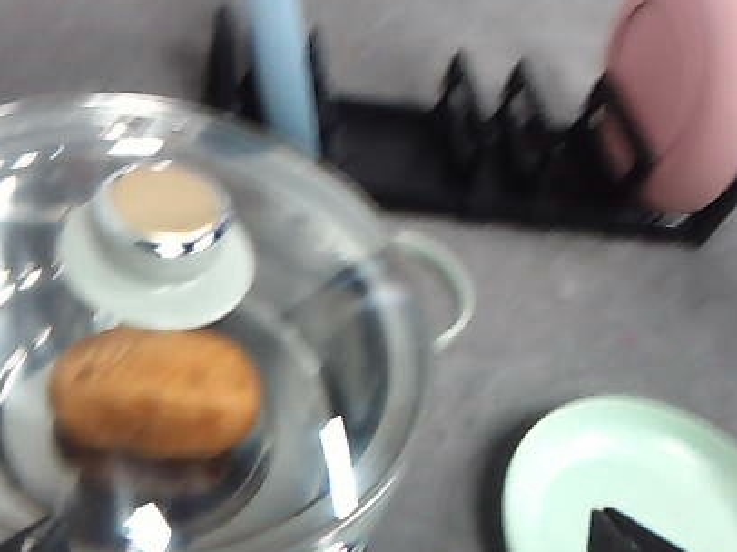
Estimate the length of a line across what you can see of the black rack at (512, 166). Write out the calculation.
True size ≈ 10.3 cm
Edges: (518, 222), (536, 87)
Size in pixels = √((536 - 518)² + (222 - 87)²) = 136 px
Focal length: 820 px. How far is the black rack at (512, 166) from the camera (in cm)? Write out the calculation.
Distance from the camera = focal length × true size / size in pixels = 820 × 10.3 / 136 = 62.1 cm
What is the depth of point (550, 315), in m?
0.595
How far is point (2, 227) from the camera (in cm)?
37.6
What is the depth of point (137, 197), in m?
0.291
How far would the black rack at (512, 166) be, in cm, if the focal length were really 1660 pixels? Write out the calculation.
Distance from the camera = focal length × true size / size in pixels = 1660 × 10.3 / 136 = 125.7 cm
